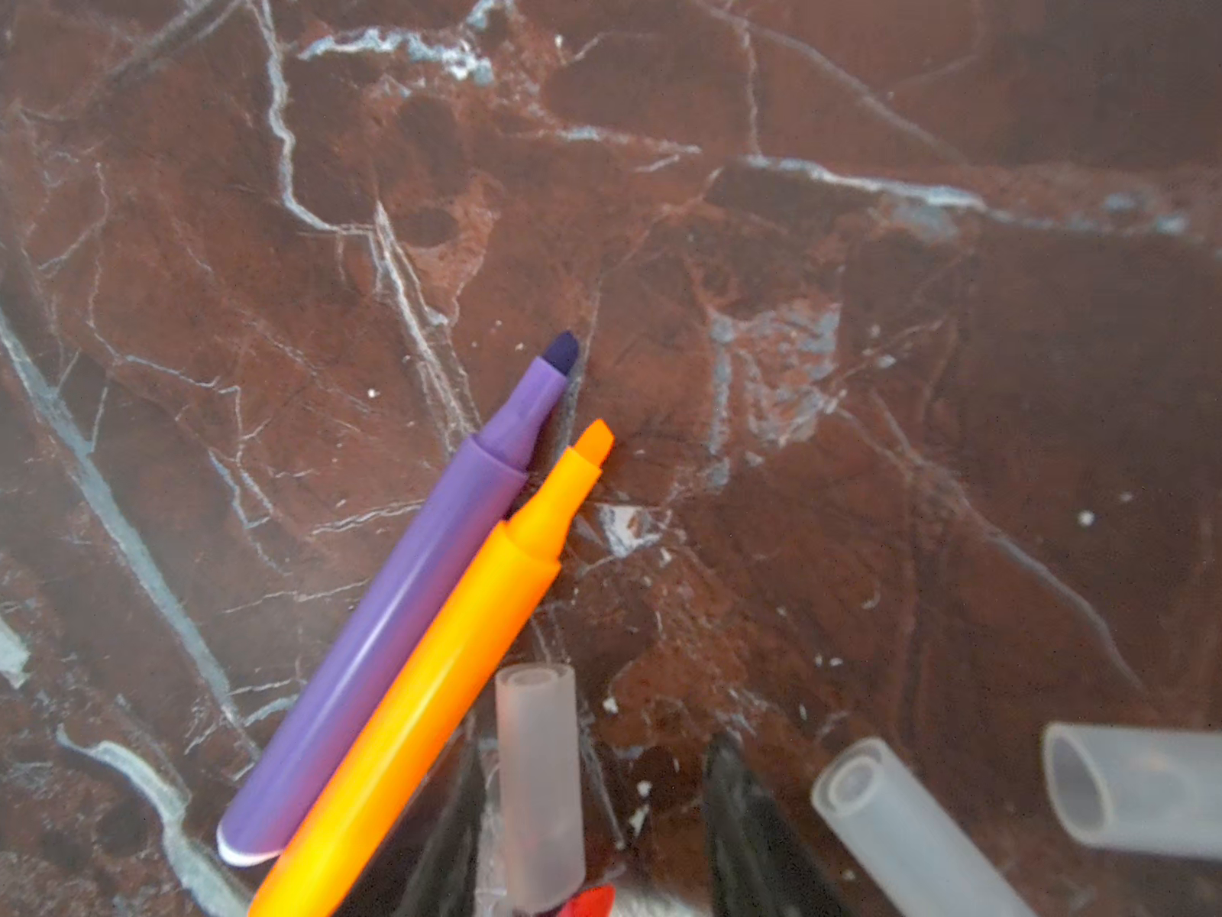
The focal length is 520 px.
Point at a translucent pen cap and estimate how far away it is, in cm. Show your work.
Pixel: (540, 778)
Edges: (500, 789), (581, 785)
Apparent size = √((581 - 500)² + (789 - 785)²) = 81 px
Real size ≈ 1.5 cm
Depth = focal length × real size / apparent size = 520 × 1.5 / 81 = 9.6 cm
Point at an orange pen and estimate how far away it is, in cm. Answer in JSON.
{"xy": [457, 667], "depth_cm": 10.0}
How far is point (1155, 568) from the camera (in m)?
0.083
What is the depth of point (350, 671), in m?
0.104
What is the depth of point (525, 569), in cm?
9.9
